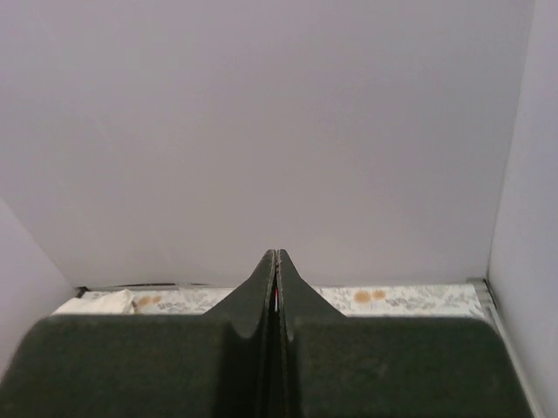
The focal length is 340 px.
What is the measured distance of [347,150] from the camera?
667 millimetres

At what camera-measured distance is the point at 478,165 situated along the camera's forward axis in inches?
25.19

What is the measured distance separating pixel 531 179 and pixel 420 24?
0.999ft

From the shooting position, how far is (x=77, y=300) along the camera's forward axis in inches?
38.40

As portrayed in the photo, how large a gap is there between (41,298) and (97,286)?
152 millimetres

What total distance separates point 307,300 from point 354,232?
2.330ft

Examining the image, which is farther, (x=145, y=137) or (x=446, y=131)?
(x=145, y=137)

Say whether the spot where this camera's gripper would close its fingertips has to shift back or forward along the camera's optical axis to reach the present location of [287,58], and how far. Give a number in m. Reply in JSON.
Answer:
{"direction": "forward", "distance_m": 0.435}

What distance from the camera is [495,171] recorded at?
2.105ft

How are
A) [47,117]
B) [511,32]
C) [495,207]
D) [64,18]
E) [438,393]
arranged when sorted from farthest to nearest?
[47,117]
[495,207]
[64,18]
[511,32]
[438,393]

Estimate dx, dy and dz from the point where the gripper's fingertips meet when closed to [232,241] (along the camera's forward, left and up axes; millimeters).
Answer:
(722, 118, -54)

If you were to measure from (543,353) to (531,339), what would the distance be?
0.038 metres

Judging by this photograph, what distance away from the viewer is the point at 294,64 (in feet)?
1.929

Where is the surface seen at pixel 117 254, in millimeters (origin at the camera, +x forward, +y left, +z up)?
(984, 468, -121)

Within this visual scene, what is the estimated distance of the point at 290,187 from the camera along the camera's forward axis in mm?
741

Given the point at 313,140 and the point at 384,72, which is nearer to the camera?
the point at 384,72

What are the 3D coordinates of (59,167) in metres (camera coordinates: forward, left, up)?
(0.817, 0.529, 0.109)

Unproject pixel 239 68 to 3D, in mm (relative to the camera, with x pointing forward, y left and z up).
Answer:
(606, 71, 257)

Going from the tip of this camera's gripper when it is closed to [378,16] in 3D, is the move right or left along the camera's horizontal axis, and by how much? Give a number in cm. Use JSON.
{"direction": "right", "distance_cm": 15.5}

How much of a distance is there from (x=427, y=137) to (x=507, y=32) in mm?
190

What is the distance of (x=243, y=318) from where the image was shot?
0.252 feet

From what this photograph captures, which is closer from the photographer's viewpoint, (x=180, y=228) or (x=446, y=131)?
(x=446, y=131)

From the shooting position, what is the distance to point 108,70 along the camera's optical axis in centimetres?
64.8

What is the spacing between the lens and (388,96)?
59.3 cm

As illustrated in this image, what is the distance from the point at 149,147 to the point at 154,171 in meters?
0.060

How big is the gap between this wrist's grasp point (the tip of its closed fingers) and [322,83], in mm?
518

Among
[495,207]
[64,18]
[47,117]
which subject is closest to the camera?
[64,18]
